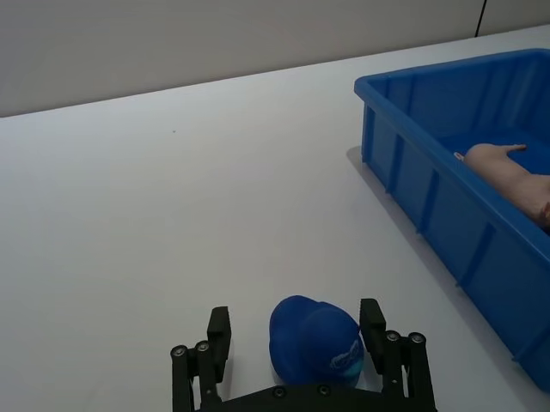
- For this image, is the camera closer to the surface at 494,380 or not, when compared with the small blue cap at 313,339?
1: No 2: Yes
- 1
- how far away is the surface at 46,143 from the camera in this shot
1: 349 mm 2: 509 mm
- 1
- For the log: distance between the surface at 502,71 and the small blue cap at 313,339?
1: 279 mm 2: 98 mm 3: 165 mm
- 1
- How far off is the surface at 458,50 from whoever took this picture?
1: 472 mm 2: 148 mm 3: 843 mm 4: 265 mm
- 1
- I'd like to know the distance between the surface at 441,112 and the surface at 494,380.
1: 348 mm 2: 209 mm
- 2
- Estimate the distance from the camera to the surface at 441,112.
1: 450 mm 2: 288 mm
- 2
